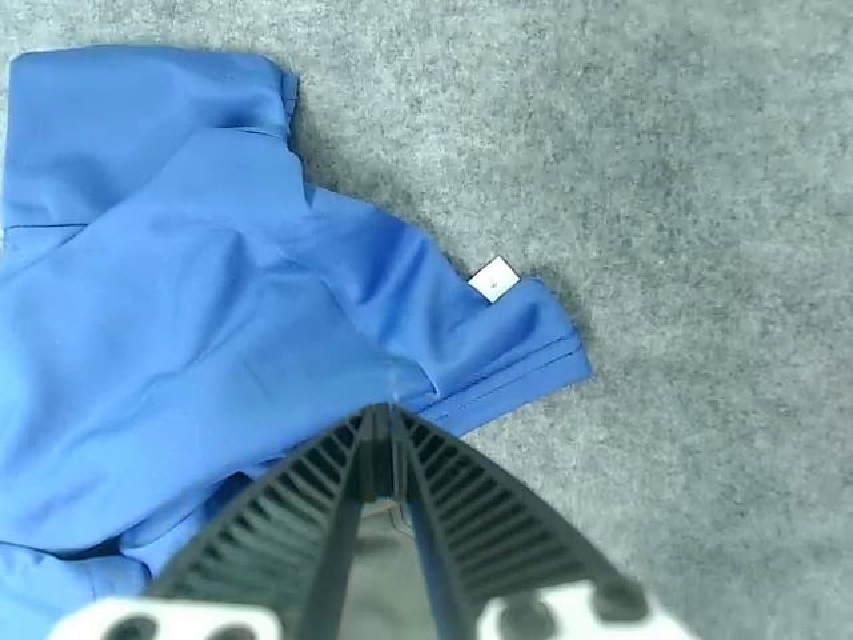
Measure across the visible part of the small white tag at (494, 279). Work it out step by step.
Actual span ~ 1.6 cm
Endpoints: (481, 293), (509, 265)
Span in the image = sqrt((509 - 481)**2 + (293 - 265)**2) = 40 px
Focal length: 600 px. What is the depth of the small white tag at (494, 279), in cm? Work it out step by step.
Distance from the camera = focal length * actual span / span in the image = 600 * 1.6 / 40 = 24.0 cm
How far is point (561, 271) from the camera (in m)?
0.24
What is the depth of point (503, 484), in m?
0.10
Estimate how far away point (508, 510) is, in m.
0.10
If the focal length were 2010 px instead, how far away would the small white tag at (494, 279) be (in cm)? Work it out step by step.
Distance from the camera = focal length * actual span / span in the image = 2010 * 1.6 / 40 = 80.4 cm
